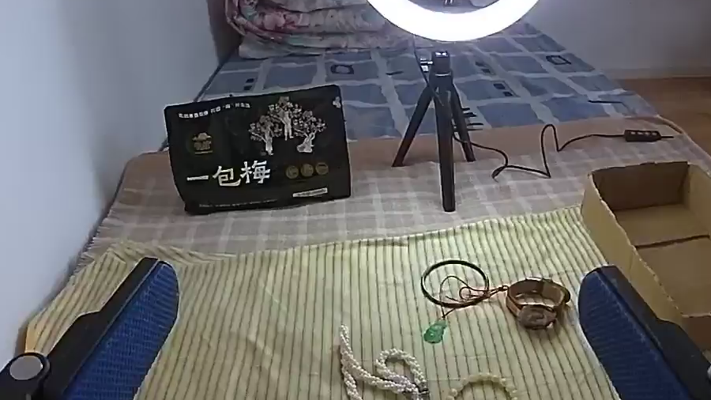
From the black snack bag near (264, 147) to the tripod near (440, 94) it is 23.8 cm.
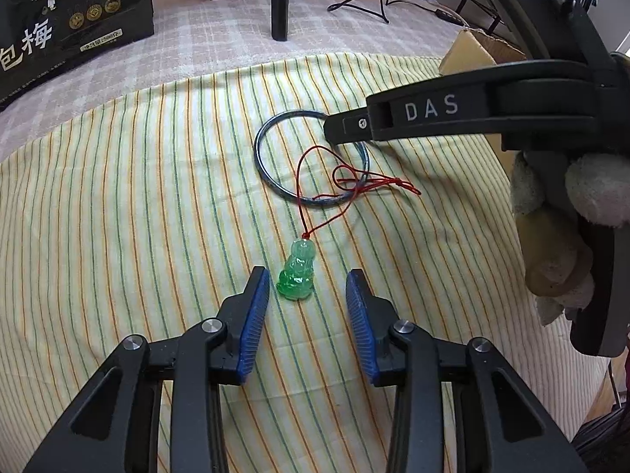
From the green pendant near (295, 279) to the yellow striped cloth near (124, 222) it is 9.5 cm.
